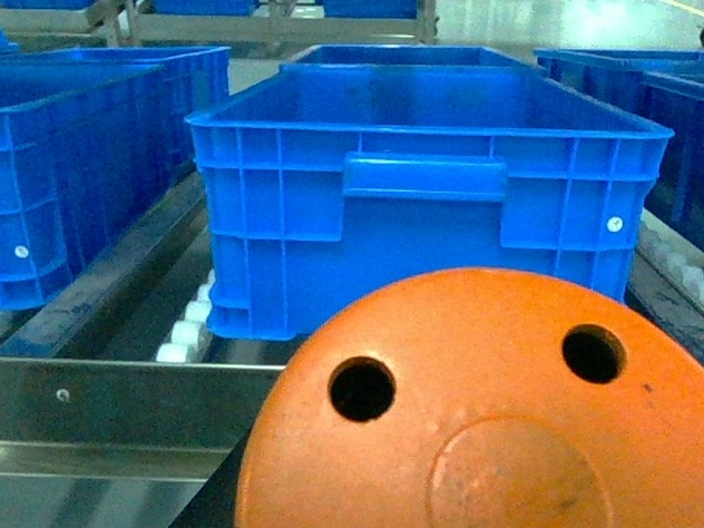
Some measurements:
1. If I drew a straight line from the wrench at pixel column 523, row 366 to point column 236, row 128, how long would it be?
Can't see any wrench
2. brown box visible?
No
3. Any orange cap in view?
Yes
